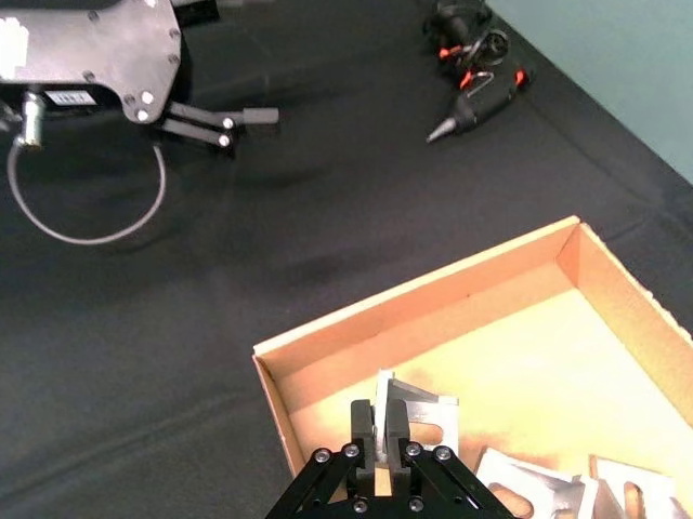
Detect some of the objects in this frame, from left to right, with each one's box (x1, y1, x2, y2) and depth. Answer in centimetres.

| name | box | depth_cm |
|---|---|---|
| cardboard box | [253, 217, 693, 511] | 24.5 |
| black electric screwdriver | [423, 0, 534, 143] | 34.6 |

